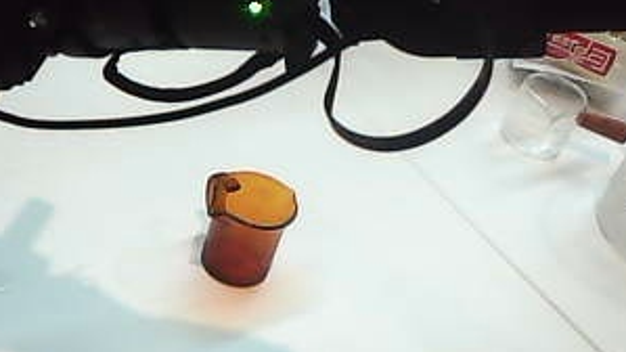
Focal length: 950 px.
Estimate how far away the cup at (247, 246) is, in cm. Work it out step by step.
True size ≈ 7.9 cm
Edges: (245, 286), (252, 173)
Apparent size = √((252 - 245)² + (286 - 173)²) = 113 px
Distance from the camera = focal length × true size / apparent size = 950 × 7.9 / 113 = 66.4 cm
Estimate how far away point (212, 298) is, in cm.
65.2
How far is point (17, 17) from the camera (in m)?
0.39
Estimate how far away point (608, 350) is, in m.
0.71
